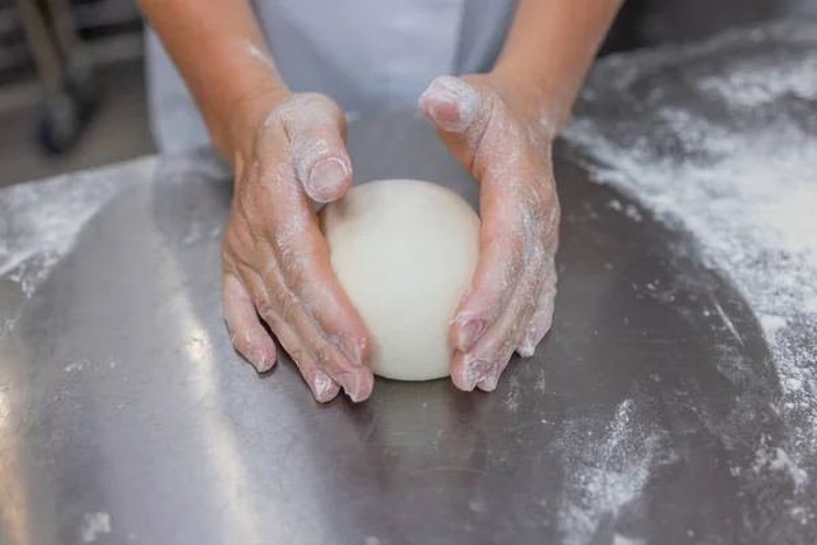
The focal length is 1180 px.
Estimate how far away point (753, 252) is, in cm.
73.8
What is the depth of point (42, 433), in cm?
63.5
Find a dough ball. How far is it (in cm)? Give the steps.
Location: (403, 269)
Edges: (391, 180), (420, 379)
Apparent span = sqrt((420 - 391)^2 + (379 - 180)^2) = 201 px
Actual span: about 11.0 cm
Depth = focal length * actual span / apparent span = 1180 * 11.0 / 201 = 64.6 cm
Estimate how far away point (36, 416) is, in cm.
64.4
